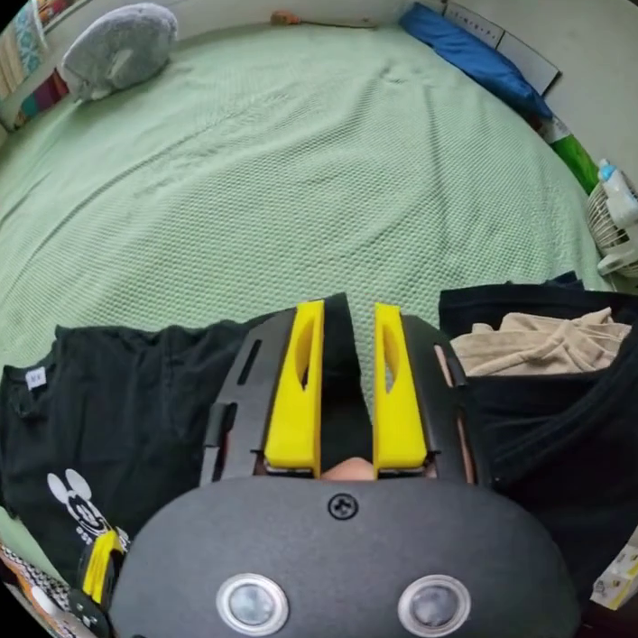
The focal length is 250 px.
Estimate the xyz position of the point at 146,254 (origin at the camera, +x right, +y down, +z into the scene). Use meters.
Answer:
(-0.258, -0.092, 0.323)

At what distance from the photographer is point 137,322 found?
11.91 inches

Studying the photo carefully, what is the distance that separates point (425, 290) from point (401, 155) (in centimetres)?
25.9

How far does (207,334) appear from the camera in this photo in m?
0.292

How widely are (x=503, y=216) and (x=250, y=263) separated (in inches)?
17.22

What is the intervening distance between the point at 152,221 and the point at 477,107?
2.689ft

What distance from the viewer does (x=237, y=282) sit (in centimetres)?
31.5

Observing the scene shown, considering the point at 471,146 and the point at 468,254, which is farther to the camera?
the point at 471,146

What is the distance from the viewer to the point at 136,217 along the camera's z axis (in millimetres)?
341

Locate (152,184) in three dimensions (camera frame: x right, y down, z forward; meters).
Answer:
(-0.302, -0.231, 0.360)

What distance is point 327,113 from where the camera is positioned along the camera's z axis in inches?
15.77

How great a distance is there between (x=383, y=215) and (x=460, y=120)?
40.7cm

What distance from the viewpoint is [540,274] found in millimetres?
324

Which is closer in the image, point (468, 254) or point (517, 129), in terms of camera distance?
point (468, 254)

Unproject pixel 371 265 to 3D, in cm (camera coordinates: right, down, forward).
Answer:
(6.8, -7.0, 32.1)

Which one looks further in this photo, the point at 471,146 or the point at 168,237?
the point at 471,146

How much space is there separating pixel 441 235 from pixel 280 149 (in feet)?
0.991

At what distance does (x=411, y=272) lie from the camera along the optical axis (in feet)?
1.045

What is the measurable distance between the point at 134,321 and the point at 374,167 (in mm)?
434

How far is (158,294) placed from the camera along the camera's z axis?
1.023 ft

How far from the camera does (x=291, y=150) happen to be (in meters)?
0.371
